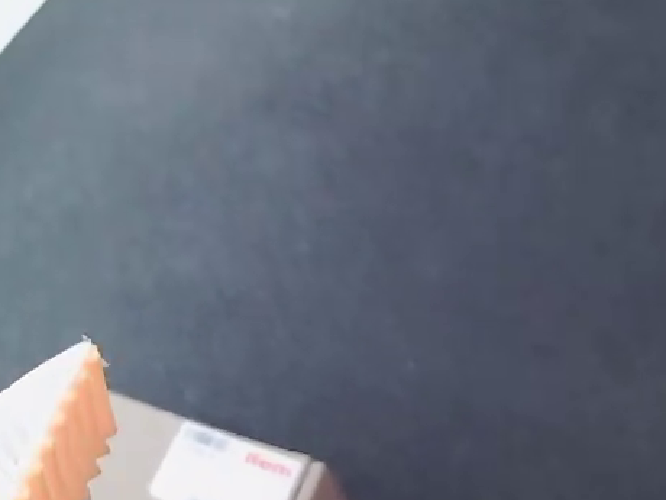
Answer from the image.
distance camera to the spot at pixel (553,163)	59.4 centimeters
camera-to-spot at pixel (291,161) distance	64.4 centimeters
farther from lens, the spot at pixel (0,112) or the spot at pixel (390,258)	the spot at pixel (0,112)
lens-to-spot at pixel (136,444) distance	39.2 centimeters
